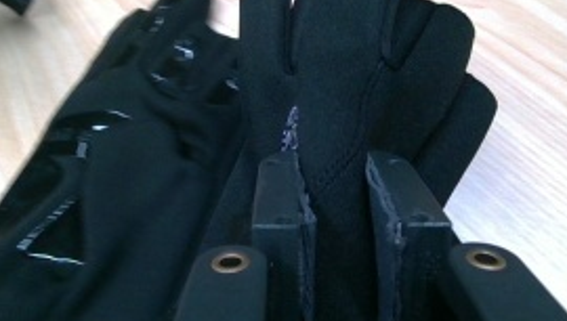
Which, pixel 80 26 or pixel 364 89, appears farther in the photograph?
pixel 80 26

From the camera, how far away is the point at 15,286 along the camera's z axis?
0.17m

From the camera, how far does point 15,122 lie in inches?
8.66

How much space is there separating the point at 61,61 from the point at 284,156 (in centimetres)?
18.6

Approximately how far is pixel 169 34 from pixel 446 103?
5.79 inches

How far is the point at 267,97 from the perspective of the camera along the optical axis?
115mm

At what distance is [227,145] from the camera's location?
0.627ft

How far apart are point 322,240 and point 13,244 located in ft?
0.45

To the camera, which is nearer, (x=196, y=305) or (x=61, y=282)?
(x=196, y=305)

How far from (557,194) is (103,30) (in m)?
0.23

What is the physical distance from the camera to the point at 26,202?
0.603 feet

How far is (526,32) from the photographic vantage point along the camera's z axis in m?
0.22

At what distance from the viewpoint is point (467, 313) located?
2.41 inches

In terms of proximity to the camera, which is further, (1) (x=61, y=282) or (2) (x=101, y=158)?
(2) (x=101, y=158)

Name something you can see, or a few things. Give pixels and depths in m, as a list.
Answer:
- black fabric glove [343,61]: 0.104 m

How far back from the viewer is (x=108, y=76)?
209mm

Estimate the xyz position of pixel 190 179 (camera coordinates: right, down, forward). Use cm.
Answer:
(-3.7, 0.8, 18.3)

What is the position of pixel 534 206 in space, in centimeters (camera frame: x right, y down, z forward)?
(9.8, 1.8, 17.5)
